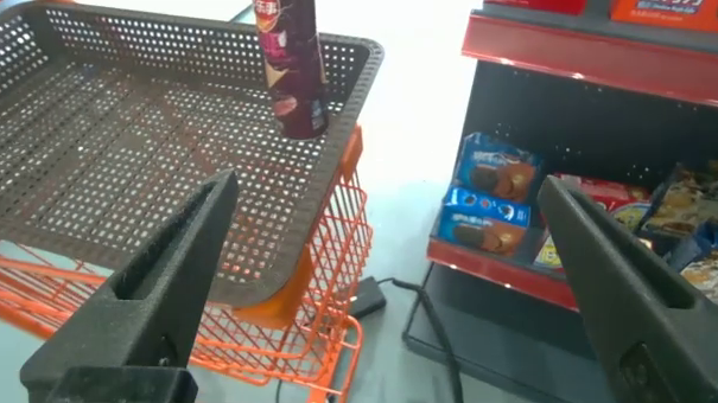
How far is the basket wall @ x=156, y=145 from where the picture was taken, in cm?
Maybe 44.8 cm.
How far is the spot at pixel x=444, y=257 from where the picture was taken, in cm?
Maybe 68.9 cm.
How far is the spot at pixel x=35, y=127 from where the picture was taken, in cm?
Maybe 46.9 cm.
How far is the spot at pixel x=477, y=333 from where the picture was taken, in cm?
Maybe 91.6 cm.
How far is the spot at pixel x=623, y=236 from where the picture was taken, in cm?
Maybe 9.6 cm.
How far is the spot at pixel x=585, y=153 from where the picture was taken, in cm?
Maybe 64.6 cm.
